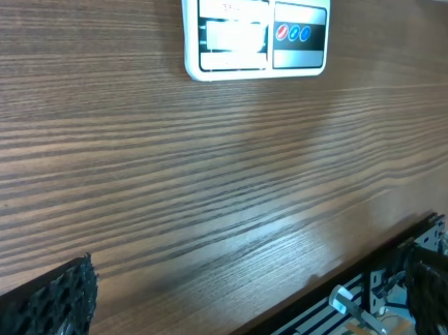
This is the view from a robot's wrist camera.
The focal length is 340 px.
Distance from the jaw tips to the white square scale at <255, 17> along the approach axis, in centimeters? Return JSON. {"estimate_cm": 21.9}
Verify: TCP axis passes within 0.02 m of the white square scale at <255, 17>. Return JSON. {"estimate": false}
